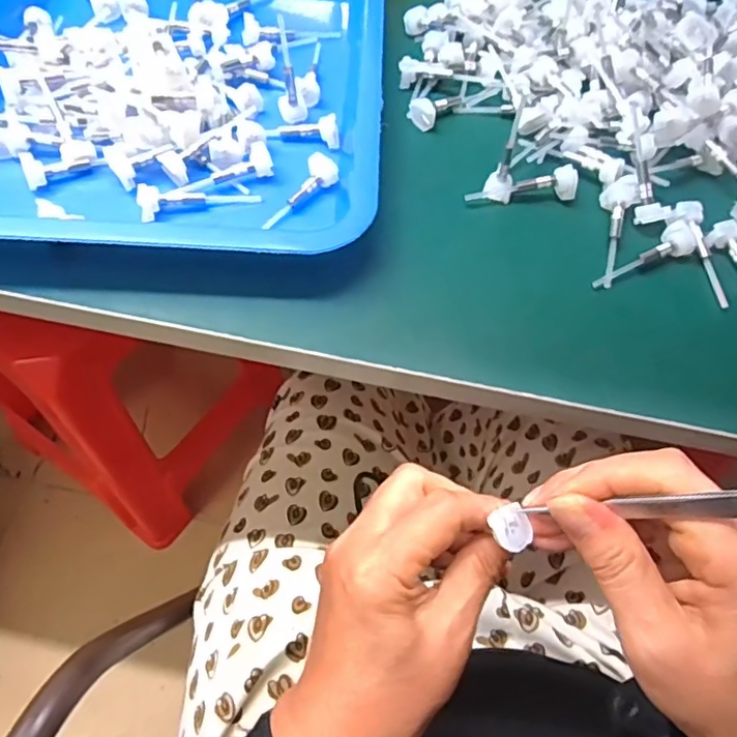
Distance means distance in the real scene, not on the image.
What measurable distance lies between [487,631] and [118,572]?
0.719m

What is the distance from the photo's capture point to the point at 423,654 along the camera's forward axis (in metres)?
0.232

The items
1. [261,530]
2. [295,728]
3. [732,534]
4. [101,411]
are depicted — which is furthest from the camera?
[101,411]

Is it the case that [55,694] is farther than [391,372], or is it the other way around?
[55,694]

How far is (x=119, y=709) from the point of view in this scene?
2.833ft

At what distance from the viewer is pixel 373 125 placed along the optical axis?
0.338 metres

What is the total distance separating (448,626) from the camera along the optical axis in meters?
0.241

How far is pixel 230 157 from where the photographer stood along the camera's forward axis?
0.351 meters

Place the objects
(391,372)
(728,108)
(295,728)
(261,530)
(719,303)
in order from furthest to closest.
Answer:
(261,530)
(728,108)
(719,303)
(391,372)
(295,728)

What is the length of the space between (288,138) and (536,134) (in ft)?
0.513

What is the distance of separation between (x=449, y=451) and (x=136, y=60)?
53.7 centimetres

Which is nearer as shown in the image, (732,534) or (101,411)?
(732,534)

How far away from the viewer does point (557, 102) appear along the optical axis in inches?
15.05

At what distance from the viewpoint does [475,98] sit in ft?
1.302

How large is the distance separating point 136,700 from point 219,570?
562 mm

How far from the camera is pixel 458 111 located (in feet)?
1.304

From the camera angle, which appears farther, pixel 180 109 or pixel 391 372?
pixel 180 109

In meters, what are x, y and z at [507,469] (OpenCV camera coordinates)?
(0.136, 0.098, 0.579)

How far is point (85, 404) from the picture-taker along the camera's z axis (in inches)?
25.73

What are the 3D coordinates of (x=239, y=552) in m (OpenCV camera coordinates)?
(-0.103, 0.147, 0.475)

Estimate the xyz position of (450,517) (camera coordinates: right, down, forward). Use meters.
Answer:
(0.034, 0.061, 0.244)

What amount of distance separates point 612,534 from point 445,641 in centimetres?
7.9

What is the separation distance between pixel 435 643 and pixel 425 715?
0.026m
